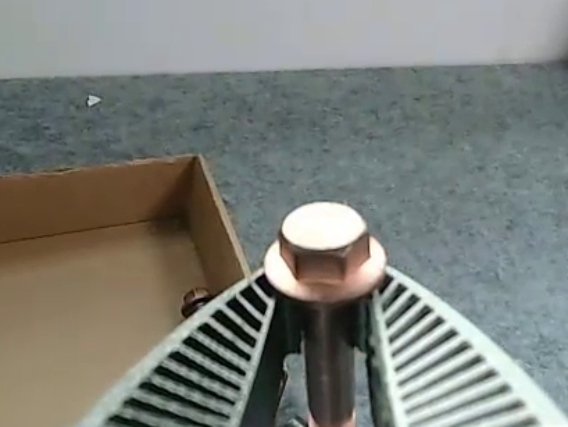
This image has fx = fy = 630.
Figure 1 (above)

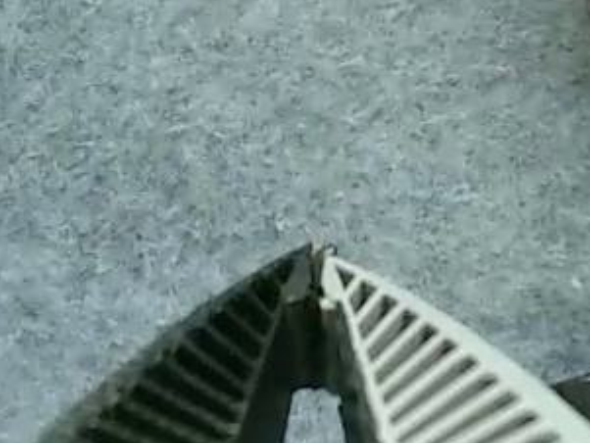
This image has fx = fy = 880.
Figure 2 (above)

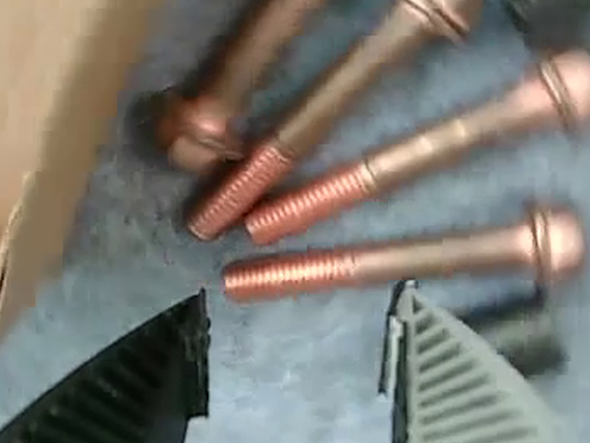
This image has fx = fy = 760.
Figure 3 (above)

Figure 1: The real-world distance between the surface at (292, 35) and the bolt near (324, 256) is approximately 442mm.
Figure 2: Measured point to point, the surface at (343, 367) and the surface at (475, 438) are 25mm apart.
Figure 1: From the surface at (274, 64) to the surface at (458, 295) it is 260mm.
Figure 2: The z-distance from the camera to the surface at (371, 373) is 106mm.
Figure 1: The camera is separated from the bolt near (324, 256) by 111mm.
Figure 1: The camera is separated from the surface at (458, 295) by 402mm.
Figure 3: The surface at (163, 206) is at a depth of 169mm.
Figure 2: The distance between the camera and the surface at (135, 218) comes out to 199mm.
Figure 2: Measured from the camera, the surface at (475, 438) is 94mm away.
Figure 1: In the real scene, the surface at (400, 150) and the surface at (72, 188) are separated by 250mm, point to point.
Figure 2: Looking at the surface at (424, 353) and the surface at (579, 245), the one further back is the surface at (579, 245).
